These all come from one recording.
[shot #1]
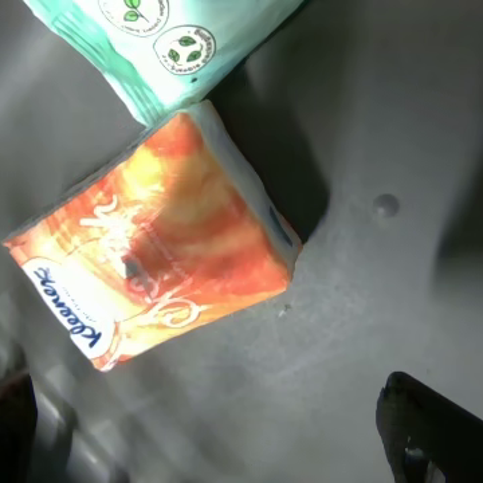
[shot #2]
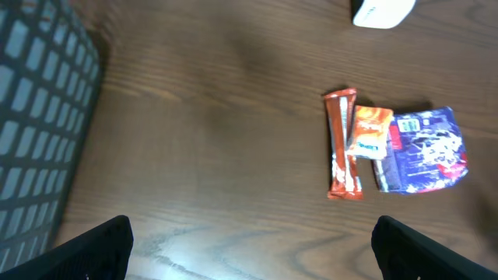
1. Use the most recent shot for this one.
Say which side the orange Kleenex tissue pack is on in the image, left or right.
Right.
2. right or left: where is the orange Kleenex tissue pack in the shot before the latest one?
Left.
